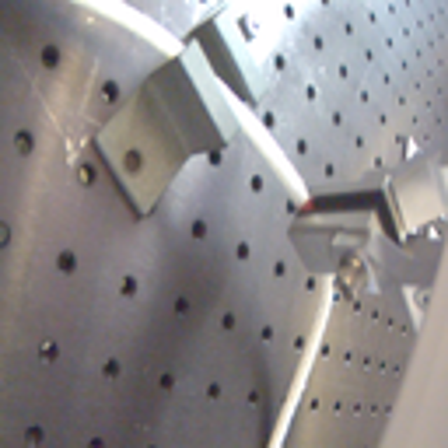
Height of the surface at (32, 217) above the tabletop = 0 cm
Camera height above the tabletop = 13 cm
